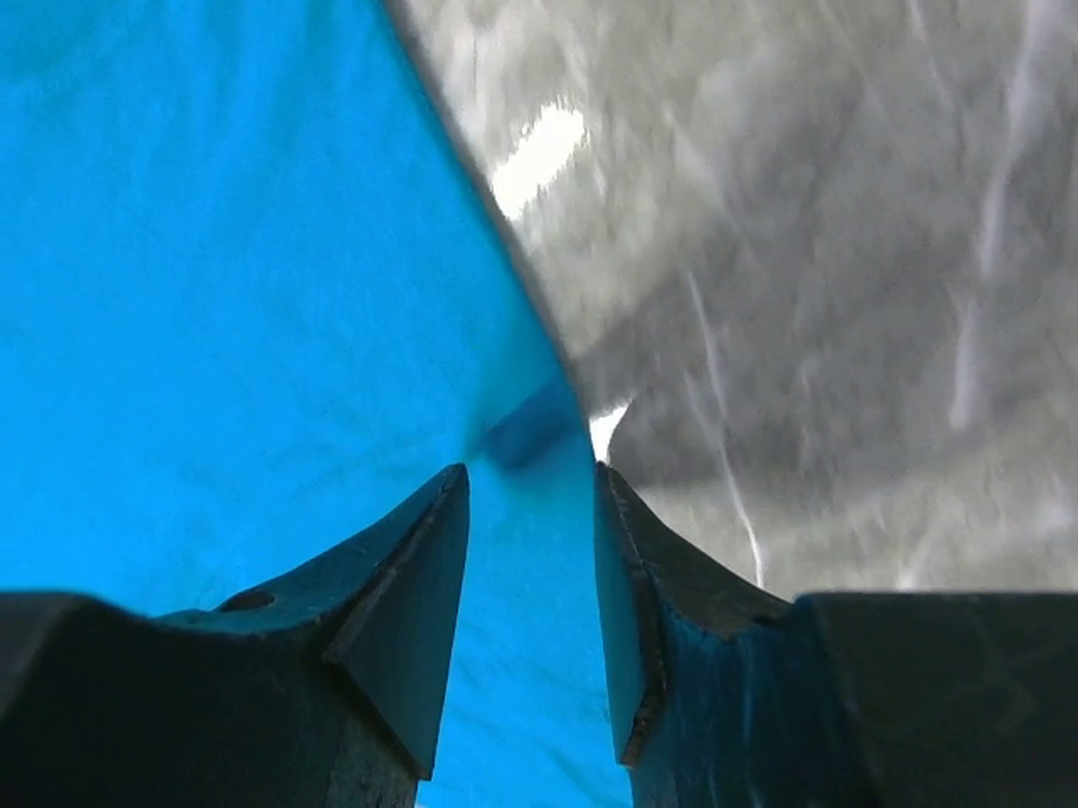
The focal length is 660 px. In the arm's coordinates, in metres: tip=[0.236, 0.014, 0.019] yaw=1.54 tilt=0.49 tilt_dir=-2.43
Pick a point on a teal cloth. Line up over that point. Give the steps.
Teal cloth: pixel (266, 318)
Spot straight below the gripper: (543, 462)
Gap right in the image ≈ -0.072 m
Gap up in the image ≈ 0.027 m
Image right, in the arm's axes = (cos(yaw), sin(yaw)) = (cos(1.54), sin(1.54)) = (0.031, 1.000)
Image up, in the arm's axes = (-sin(yaw), cos(yaw)) = (-1.000, 0.031)
Move = gap right × image right + gap up × image up = -0.072 × (0.031, 1.000) + 0.027 × (-1.000, 0.031) = (-0.029, -0.071) m
Target = tip + move = (0.236, 0.014) + (-0.029, -0.071) = (0.207, -0.057) m
Distance to move = √((-0.029)² + (-0.071)²) = 0.077 m
Lined up before the move (within 0.02 m)? 0.077 ≥ 0.02, so no
